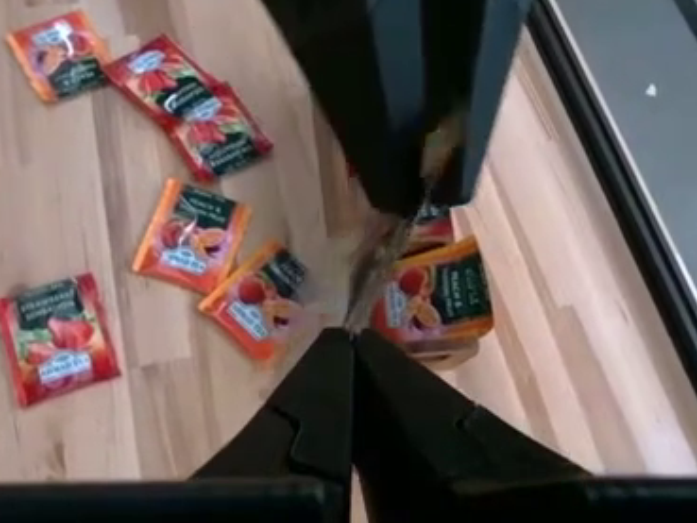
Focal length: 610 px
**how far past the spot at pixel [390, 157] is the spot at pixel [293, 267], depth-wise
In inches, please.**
13.3 inches

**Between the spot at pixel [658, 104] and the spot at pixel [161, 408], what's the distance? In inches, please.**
70.2 inches

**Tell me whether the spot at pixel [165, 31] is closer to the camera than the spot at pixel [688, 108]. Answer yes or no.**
yes

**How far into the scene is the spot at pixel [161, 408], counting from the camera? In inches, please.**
15.5 inches

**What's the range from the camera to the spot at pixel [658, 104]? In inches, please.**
70.0 inches

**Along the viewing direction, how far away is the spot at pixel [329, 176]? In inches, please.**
19.1 inches

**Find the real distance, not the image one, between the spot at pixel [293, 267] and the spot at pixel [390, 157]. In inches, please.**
13.5 inches

